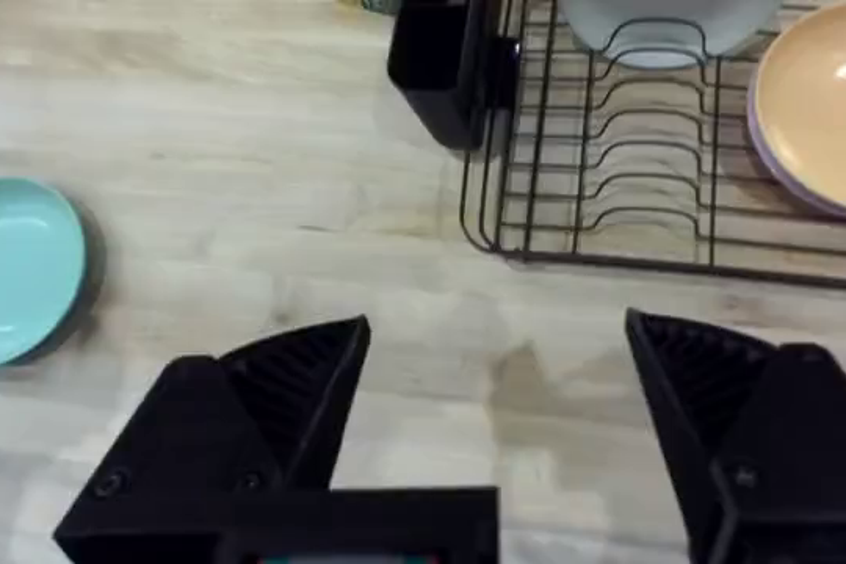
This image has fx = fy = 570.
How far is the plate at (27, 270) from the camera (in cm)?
52.9
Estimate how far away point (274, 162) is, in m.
0.534
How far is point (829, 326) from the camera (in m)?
0.456
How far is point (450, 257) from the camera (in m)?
0.499
